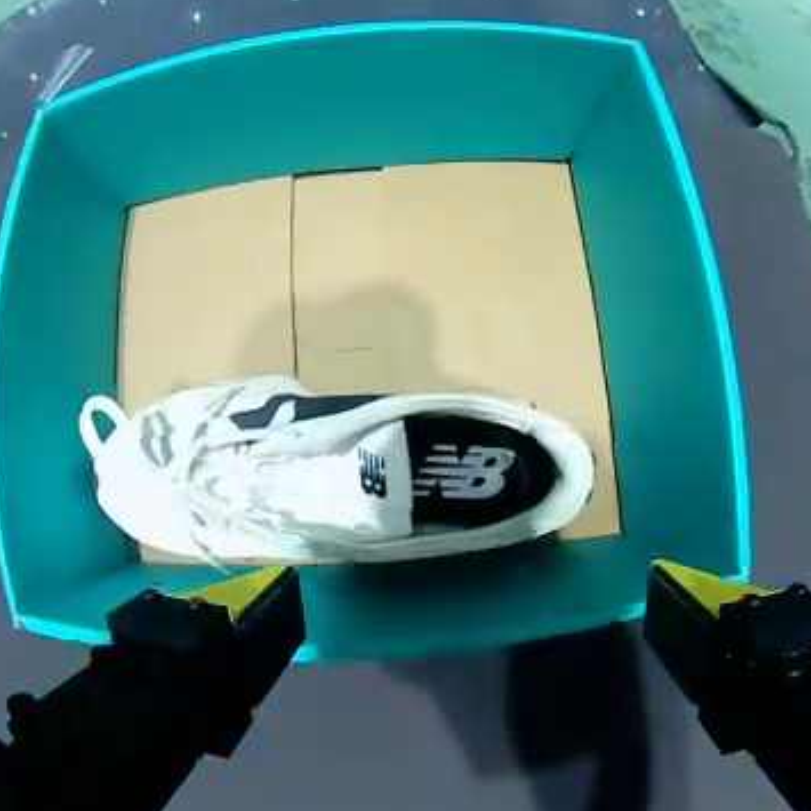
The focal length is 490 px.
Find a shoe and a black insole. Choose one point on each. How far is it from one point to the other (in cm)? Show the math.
Shoe: at (247, 471), depth ~ 21.0 cm
Black insole: at (480, 471), depth ~ 26.5 cm
Gap across the image ~ 11.1 cm
Depth gap = 26.5 - 21.0 = 5.5 cm
Total distance = sqrt(gap across the image**2 + depth gap**2) = sqrt(11.1**2 + 5.5**2) = 12.4 cm
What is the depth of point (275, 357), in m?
0.302
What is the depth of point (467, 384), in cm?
31.8
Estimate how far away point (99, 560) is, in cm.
22.8
